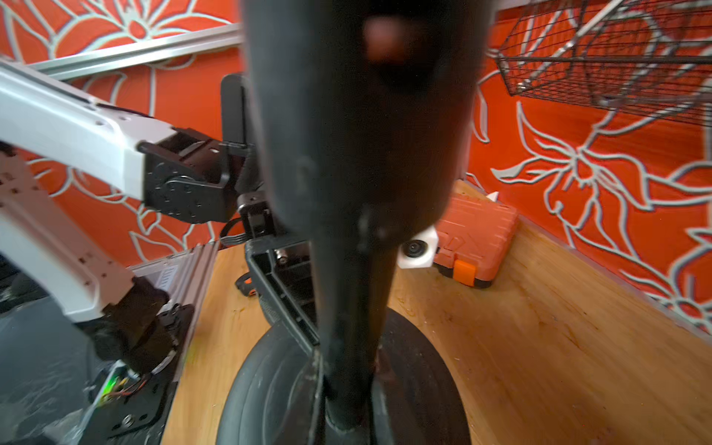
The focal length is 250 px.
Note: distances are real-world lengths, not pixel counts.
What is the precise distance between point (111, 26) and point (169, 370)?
0.579m

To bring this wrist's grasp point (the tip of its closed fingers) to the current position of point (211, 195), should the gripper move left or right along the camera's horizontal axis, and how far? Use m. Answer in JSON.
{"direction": "left", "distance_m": 0.124}

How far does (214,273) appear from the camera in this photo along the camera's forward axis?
588mm

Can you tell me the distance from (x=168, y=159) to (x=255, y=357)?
0.579ft

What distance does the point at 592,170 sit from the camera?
0.432 m

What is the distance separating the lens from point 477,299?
42.0cm

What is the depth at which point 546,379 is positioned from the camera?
12.37 inches

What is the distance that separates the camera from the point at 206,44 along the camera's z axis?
0.485 metres

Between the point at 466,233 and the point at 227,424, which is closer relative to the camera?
the point at 227,424

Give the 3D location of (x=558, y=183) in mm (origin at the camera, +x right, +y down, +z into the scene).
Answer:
(418, -62, 495)

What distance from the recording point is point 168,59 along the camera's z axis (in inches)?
19.52

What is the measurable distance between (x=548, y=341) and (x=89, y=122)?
0.573 meters

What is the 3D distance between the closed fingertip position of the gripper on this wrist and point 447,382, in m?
0.061

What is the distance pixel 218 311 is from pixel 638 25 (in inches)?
30.79

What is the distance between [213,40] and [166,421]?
1.983 ft

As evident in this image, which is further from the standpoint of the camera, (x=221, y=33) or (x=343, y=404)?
(x=221, y=33)

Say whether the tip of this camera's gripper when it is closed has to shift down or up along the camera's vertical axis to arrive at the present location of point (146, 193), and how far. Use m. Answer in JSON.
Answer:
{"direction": "up", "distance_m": 0.071}

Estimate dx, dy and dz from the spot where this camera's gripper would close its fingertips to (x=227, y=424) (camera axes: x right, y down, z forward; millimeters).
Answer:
(-53, 33, 12)

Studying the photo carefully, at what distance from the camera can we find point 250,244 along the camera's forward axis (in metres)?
0.168

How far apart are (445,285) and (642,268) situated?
297 millimetres

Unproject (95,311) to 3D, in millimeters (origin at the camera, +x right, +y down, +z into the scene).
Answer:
(-322, 112, 317)

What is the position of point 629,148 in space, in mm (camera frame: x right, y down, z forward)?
(425, -97, 375)

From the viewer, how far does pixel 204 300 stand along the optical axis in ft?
1.717

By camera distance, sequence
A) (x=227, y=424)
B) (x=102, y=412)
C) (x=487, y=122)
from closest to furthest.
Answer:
(x=227, y=424)
(x=102, y=412)
(x=487, y=122)

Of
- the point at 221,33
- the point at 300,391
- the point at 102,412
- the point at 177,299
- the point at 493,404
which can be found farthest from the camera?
the point at 177,299

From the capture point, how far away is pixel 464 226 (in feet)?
1.596

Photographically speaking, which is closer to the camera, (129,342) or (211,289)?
(129,342)
